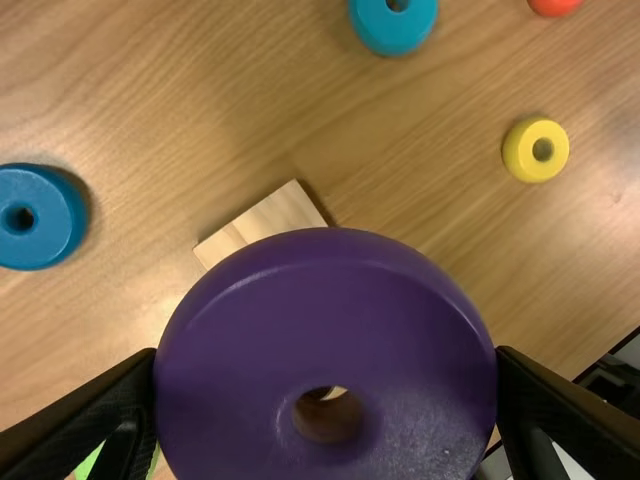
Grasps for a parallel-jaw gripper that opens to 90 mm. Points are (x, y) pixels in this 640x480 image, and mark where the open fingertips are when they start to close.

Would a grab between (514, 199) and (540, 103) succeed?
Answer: Yes

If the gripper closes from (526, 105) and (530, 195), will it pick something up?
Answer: Yes

